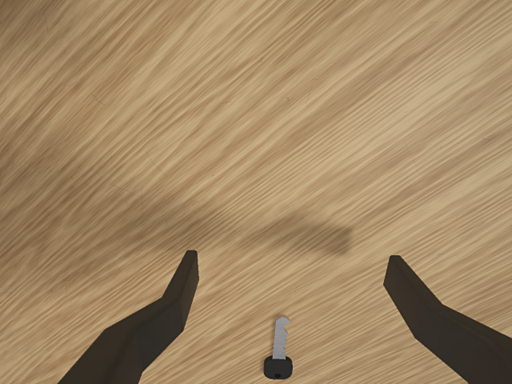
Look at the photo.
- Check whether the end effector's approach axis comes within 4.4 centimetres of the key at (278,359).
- No
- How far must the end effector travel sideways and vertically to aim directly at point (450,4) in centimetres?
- 5.6 centimetres to the right, 10.4 centimetres up
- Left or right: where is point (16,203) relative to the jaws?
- Left
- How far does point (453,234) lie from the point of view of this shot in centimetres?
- Around 14.2 centimetres
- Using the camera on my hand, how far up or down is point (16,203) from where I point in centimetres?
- 2.1 centimetres up
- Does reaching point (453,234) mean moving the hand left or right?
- Right
